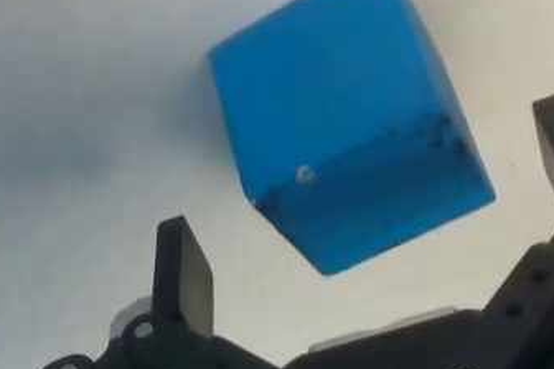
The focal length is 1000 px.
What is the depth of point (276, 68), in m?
0.242
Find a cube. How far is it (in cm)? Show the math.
Location: (352, 114)
Endpoints: (287, 3), (397, 245)
Apparent size = √((397 − 287)² + (245 − 3)²) = 266 px
True size ≈ 6.6 cm
Distance = focal length × true size / apparent size = 1000 × 6.6 / 266 = 24.8 cm
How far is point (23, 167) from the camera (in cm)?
28.4
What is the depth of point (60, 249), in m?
0.322
